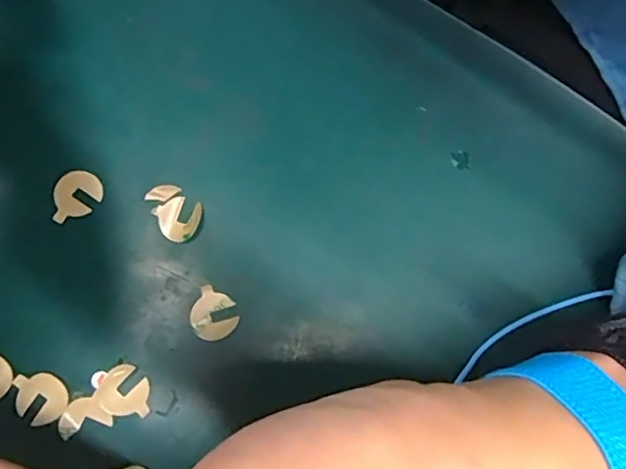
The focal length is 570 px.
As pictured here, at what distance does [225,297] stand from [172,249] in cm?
2.7

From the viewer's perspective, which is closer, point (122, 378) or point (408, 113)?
point (122, 378)

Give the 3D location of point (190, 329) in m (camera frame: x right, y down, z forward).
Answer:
(-0.045, 0.035, 0.210)

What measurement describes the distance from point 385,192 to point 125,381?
12.0 centimetres

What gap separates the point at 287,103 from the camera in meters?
0.23

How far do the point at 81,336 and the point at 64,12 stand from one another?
0.422 ft

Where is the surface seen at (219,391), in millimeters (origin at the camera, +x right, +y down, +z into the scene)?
(-34, 57, 206)

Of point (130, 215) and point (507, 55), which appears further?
point (507, 55)

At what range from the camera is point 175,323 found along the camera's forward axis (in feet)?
0.69

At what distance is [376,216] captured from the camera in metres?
0.23

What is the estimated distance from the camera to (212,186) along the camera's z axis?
220 mm

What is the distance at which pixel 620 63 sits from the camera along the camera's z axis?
39.7 cm

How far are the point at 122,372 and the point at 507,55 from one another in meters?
0.20

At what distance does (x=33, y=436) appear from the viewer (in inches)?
7.73

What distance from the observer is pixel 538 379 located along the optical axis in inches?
5.75

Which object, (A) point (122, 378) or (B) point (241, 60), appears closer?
(A) point (122, 378)

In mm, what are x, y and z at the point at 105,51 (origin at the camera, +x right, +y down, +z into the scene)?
(-83, -73, 229)

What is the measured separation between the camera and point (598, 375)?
0.14m

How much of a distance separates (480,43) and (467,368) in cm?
13.2

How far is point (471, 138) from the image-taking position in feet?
0.75

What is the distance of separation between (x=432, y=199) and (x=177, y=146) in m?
0.10
